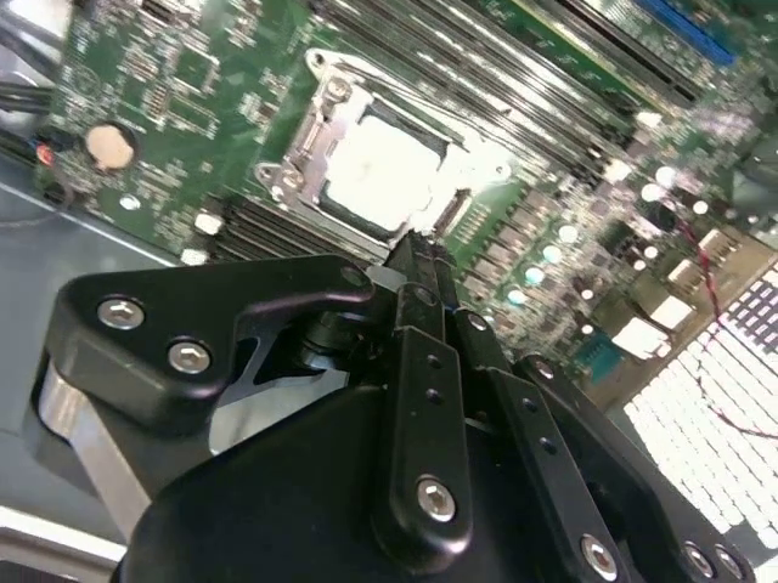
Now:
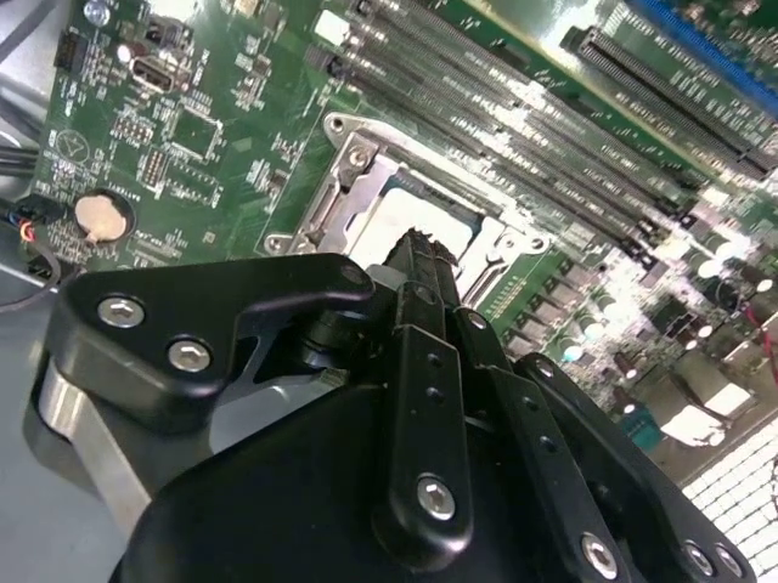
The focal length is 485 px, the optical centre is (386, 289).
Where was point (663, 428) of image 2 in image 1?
[615, 340]
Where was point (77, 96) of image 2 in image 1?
[90, 34]
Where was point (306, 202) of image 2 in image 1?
[292, 132]
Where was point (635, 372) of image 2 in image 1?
[591, 293]
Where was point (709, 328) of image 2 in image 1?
[653, 249]
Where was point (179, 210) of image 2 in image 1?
[179, 141]
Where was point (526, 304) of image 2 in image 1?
[491, 230]
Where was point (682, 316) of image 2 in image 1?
[629, 237]
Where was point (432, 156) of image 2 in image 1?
[402, 88]
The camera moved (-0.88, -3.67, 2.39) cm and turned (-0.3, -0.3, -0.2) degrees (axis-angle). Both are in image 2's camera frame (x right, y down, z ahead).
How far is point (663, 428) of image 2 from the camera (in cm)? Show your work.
In image 1: (615, 340)
Lens distortion: small
With the camera's turn undone = (615, 340) rotated by (0.3, 0.3, 0.2) degrees = (618, 338)
Disparity in y = 338 - 428 = -90 px
Pixels from centre = 338 - 289 = 49 px
Depth = (focal length * move down - pixels from centre * move ahead) / disparity = (485 * (-3.67) - 49 * 2.39) / (-90) = (-1779.95 - 117.11) / (-90) = -1897.06 / (-90) = 21.1 cm
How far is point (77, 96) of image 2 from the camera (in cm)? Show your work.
In image 1: (90, 34)
Lens distortion: small
With the camera's turn undone = (90, 34) rotated by (0.3, 0.3, 0.2) degrees = (94, 31)
Disparity in y = 31 - 96 = -65 px
Pixels from centre = 31 - 289 = -258 px
Depth = (focal length * move down - pixels from centre * move ahead) / disparity = (485 * (-3.67) - (-258) * 2.39) / (-65) = (-1779.95 - (-616.62)) / (-65) = -1163.33 / (-65) = 17.9 cm
